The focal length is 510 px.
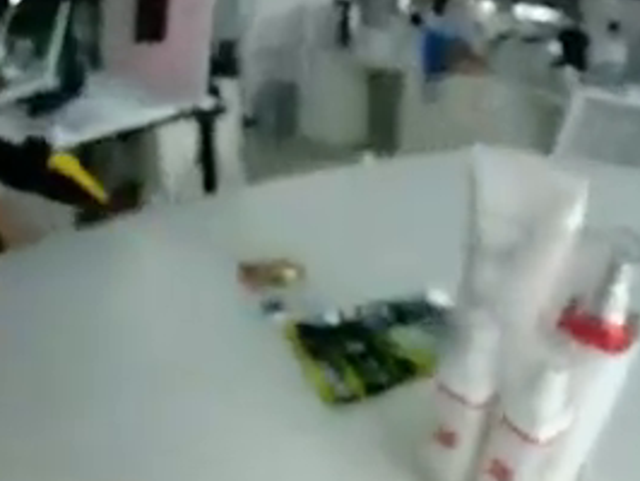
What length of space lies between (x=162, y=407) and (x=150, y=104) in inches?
22.18

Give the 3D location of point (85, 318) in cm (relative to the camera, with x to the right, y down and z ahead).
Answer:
(-22.5, 6.9, 44.8)

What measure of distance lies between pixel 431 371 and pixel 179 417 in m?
0.191

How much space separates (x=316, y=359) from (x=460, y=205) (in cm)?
43.0

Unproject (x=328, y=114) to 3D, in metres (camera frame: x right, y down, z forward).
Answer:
(0.058, -0.947, 3.742)

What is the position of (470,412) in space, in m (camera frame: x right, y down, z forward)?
(0.074, 0.083, 0.231)

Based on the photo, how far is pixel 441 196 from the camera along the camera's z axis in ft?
2.551

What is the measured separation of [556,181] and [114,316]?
0.398 metres

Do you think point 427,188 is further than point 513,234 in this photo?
Yes

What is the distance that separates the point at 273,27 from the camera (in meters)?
4.307

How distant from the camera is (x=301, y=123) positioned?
389.0cm

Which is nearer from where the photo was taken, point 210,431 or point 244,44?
point 210,431

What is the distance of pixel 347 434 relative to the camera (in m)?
0.316

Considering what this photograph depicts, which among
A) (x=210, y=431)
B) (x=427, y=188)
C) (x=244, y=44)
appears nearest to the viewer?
(x=210, y=431)

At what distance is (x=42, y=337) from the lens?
0.418m

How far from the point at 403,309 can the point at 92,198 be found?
0.284 meters

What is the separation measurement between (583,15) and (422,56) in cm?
227.5

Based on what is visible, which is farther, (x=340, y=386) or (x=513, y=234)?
(x=340, y=386)

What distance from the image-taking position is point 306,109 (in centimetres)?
382.3

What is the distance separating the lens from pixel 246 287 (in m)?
0.502

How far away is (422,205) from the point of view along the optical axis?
732 millimetres

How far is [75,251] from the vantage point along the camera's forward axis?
597 mm

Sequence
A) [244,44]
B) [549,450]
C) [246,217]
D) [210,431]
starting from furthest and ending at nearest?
[244,44], [246,217], [210,431], [549,450]
